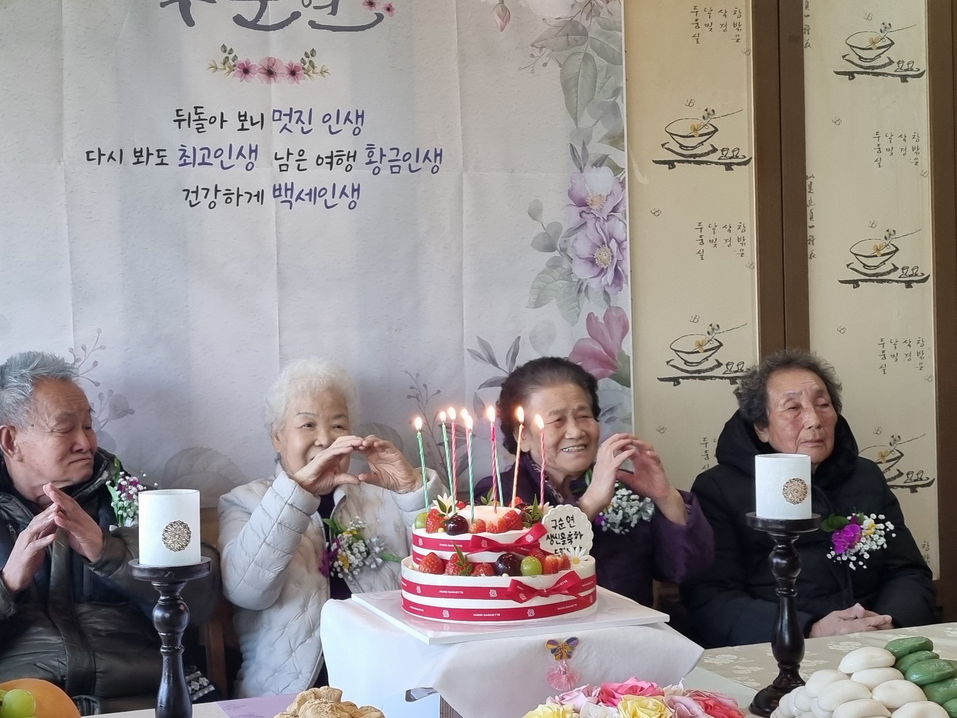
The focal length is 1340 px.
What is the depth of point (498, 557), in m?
1.636
